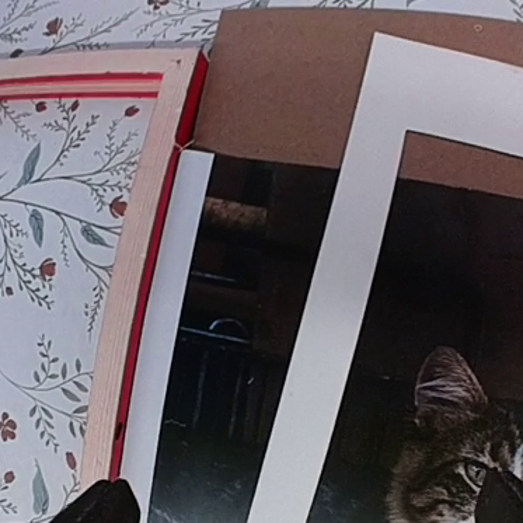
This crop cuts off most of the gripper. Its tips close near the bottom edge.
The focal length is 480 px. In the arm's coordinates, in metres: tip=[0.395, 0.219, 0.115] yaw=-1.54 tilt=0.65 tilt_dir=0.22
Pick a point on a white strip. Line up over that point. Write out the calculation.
White strip: pixel (189, 184)
Going straight down, the gripper lands at: (336, 432)
Gap right in the image ≈ -0.065 m
Gap up in the image ≈ 0.113 m
Image right, in the arm's axes = (cos(yaw), sin(yaw)) = (cos(-1.54), sin(-1.54)) = (0.031, -1.000)
Image up, in the arm's axes = (-sin(yaw), cos(yaw)) = (1.000, 0.031)
Move = gap right × image right + gap up × image up = -0.065 × (0.031, -1.000) + 0.113 × (1.000, 0.031) = (0.111, 0.069) m
Target = tip + move = (0.395, 0.219) + (0.111, 0.069) = (0.506, 0.288) m
Distance to move = √(0.111² + 0.069²) = 0.131 m
Already lined up (within 0.02 m)? 0.131 ≥ 0.02, so no
